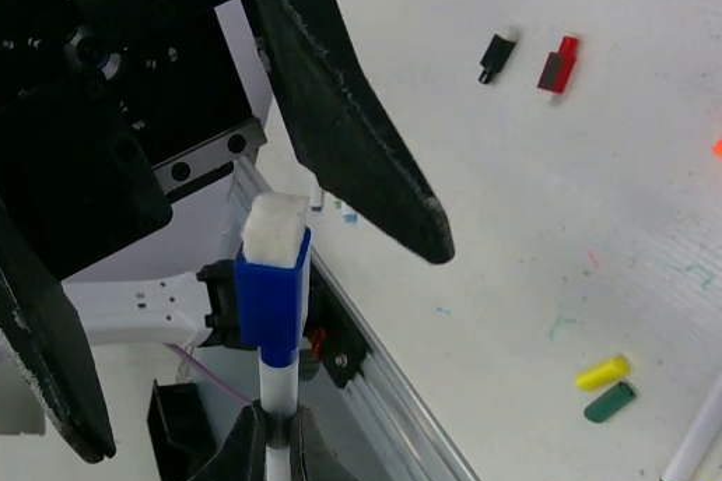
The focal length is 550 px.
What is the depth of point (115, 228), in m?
0.164
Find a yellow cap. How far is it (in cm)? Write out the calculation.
Pixel: (614, 368)
Edges: (578, 385), (627, 363)
Size in pixels = √((627 - 578)² + (385 - 363)²) = 54 px
Physical size ≈ 3.1 cm
Depth = focal length × physical size / size in pixels = 550 × 3.1 / 54 = 31.6 cm
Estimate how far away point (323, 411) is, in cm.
64.3
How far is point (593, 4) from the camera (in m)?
0.332
